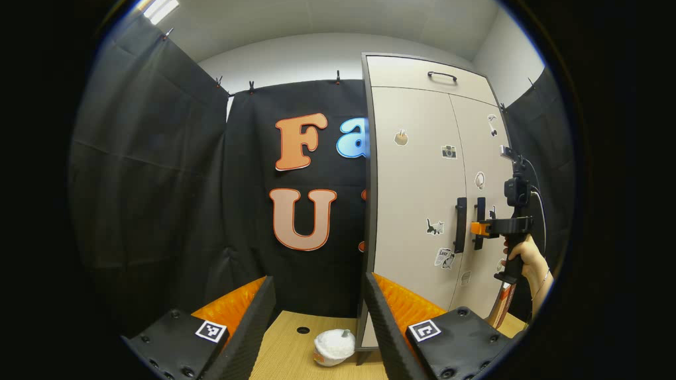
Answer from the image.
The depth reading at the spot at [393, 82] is 526 mm.
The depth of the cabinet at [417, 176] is 490 mm.
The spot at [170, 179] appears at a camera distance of 748 mm.
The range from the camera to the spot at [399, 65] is 530 mm.
